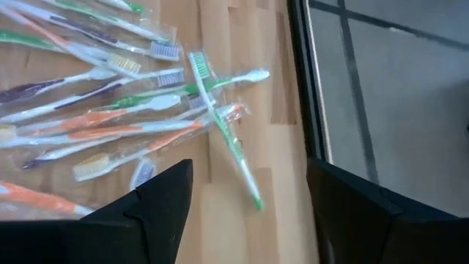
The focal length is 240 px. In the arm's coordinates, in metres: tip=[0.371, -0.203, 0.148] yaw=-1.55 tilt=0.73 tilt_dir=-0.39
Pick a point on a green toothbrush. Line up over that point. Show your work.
Green toothbrush: at (223, 132)
Going straight down, the gripper lands at: (194, 189)
Gap right in the image ≈ 0.027 m
Gap up in the image ≈ 0.061 m
Image right, in the arm's axes = (cos(yaw), sin(yaw)) = (cos(-1.55), sin(-1.55)) = (0.021, -1.000)
Image up, in the arm's axes = (-sin(yaw), cos(yaw)) = (1.000, 0.021)
Move = gap right · image right + gap up · image up = 0.027 · (0.021, -1.000) + 0.061 · (1.000, 0.021) = (0.062, -0.026) m
Target = tip + move = (0.371, -0.203) + (0.062, -0.026) = (0.433, -0.229) m
Distance to move = √(0.062² + (-0.026)²) = 0.067 m
Lined up to begin with (within 0.02 m)? 0.067 ≥ 0.02, so no
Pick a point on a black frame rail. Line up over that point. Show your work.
Black frame rail: at (300, 81)
Going straight down, the gripper lands at: (194, 189)
Gap right in the image ≈ 0.139 m
Gap up in the image ≈ 0.147 m
Image right, in the arm's axes = (cos(yaw), sin(yaw)) = (cos(-1.55), sin(-1.55)) = (0.021, -1.000)
Image up, in the arm's axes = (-sin(yaw), cos(yaw)) = (1.000, 0.021)
Move = gap right · image right + gap up · image up = 0.139 · (0.021, -1.000) + 0.147 · (1.000, 0.021) = (0.150, -0.136) m
Target = tip + move = (0.371, -0.203) + (0.150, -0.136) = (0.521, -0.339) m
Distance to move = √(0.150² + (-0.136)²) = 0.202 m
Lined up to begin with (within 0.02 m)? 0.202 ≥ 0.02, so no
